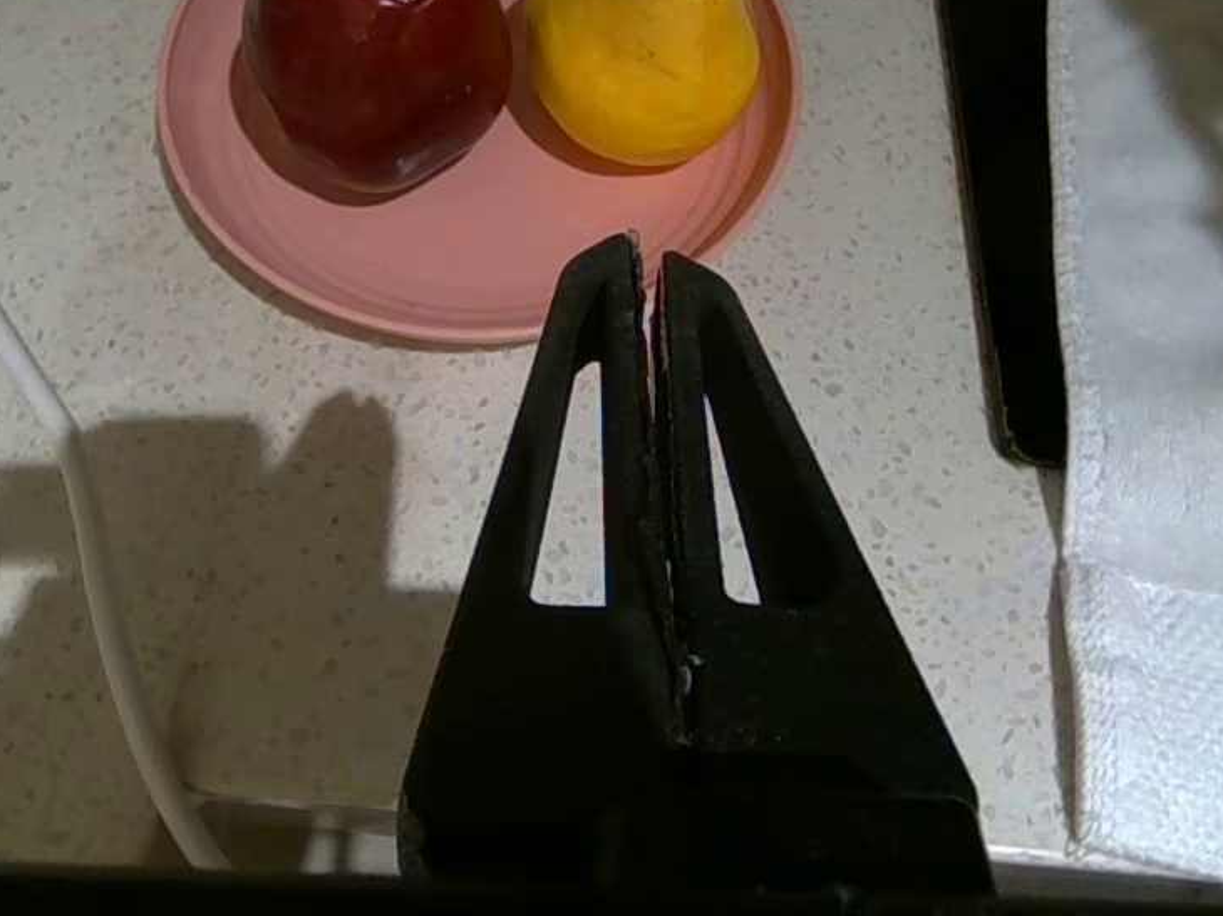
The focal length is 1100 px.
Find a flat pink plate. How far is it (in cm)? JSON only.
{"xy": [459, 247], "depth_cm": 32.8}
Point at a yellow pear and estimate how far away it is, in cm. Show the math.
Position in the image: (645, 27)
Edges: (528, 49), (753, 13)
Apparent size = √((753 − 528)² + (49 − 13)²) = 228 px
Actual size ≈ 6.4 cm
Depth = focal length × actual size / apparent size = 1100 × 6.4 / 228 = 30.9 cm
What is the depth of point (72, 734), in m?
0.263
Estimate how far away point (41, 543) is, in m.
0.284
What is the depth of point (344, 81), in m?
0.281
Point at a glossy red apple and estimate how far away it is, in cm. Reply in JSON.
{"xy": [372, 27], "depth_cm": 27.4}
